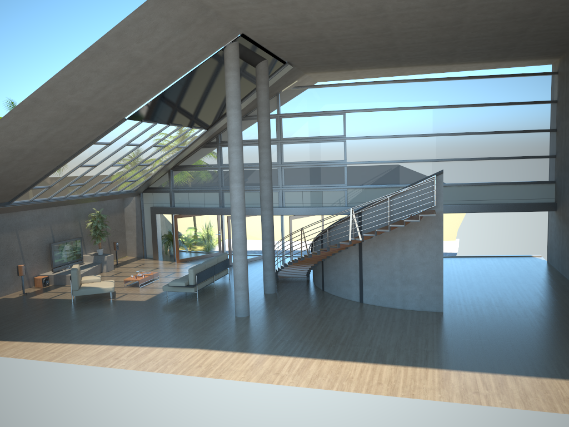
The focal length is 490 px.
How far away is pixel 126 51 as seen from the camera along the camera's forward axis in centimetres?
1001

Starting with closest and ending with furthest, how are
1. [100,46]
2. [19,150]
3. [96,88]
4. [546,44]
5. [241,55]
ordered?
[100,46]
[96,88]
[19,150]
[241,55]
[546,44]

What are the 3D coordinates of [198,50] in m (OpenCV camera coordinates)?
(-2.03, -3.84, 11.64)

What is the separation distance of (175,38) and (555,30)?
31.6 feet

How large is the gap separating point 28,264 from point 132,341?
25.1ft

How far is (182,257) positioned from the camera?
20366mm

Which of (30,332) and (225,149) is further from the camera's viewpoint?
(225,149)

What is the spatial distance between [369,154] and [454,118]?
10.5 feet

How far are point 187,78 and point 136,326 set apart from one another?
6409 millimetres

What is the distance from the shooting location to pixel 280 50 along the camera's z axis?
13995 mm

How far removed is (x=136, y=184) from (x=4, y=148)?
28.7ft

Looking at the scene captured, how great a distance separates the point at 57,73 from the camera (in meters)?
9.43

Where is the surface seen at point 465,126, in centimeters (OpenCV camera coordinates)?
(636, -306, 1732)

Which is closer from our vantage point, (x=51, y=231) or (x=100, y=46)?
(x=100, y=46)

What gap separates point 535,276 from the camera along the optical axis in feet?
52.8

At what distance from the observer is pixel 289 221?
1818cm

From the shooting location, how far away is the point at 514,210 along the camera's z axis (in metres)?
17.1

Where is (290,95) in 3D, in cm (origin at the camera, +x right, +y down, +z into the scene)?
(22, -437, 1825)

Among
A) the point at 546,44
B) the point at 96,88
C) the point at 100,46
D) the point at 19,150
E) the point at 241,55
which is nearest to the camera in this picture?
the point at 100,46

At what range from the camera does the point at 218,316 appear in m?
12.9

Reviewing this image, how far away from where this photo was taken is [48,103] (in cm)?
1029

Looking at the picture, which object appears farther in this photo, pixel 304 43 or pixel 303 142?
pixel 303 142

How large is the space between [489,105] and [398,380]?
1182cm
